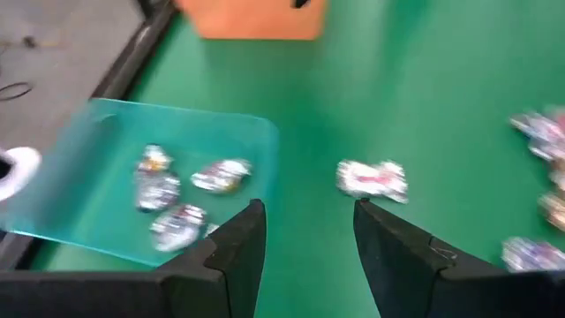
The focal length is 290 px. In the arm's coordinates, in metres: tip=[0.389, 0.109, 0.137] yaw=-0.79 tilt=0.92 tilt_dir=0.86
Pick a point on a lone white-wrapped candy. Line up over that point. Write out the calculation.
Lone white-wrapped candy: pixel (372, 178)
Spot straight below the gripper: (317, 279)
Offset right in the picture ≈ 0.053 m
Offset up in the picture ≈ 0.081 m
Picture right, in the arm's axes = (cos(yaw), sin(yaw)) = (cos(-0.79), sin(-0.79)) = (0.704, -0.710)
Picture up, in the arm's axes = (-sin(yaw), cos(yaw)) = (0.710, 0.704)
Move = offset right * picture right + offset up * picture up = 0.053 * (0.704, -0.710) + 0.081 * (0.710, 0.704) = (0.095, 0.019) m
Goal = tip + move = (0.389, 0.109) + (0.095, 0.019) = (0.484, 0.128) m
Distance to move = sqrt(0.095^2 + 0.019^2) = 0.097 m
Already lined up (within 0.02 m)? 0.097 >= 0.02, so no
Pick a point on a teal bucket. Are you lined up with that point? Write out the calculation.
Teal bucket: pixel (106, 141)
Spot straight below the gripper: (317, 279)
Offset right in the picture ≈ -0.197 m
Offset up in the picture ≈ 0.124 m
Picture right, in the arm's axes = (cos(yaw), sin(yaw)) = (cos(-0.79), sin(-0.79)) = (0.704, -0.710)
Picture up, in the arm's axes = (-sin(yaw), cos(yaw)) = (0.710, 0.704)
Move = offset right * picture right + offset up * picture up = -0.197 * (0.704, -0.710) + 0.124 * (0.710, 0.704) = (-0.051, 0.227) m
Goal = tip + move = (0.389, 0.109) + (-0.051, 0.227) = (0.338, 0.336) m
Distance to move = sqrt((-0.051)^2 + 0.227^2) = 0.233 m
Lined up (within 0.02 m)? 0.233 >= 0.02, so no
